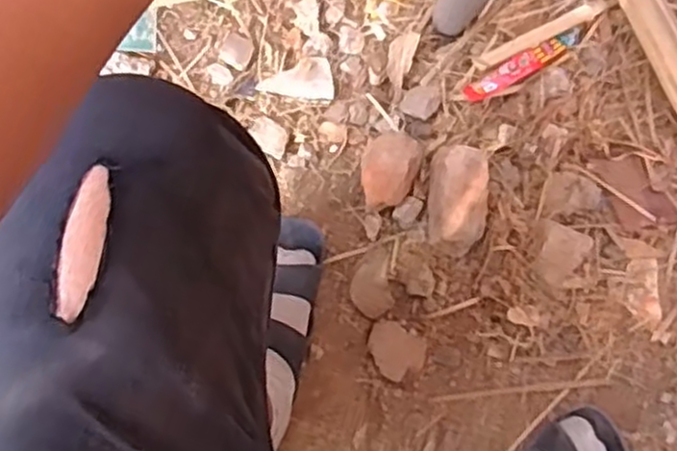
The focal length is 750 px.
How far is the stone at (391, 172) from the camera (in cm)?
78.0
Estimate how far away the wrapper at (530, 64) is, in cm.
81.4
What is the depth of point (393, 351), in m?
0.749
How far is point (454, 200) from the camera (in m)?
0.738
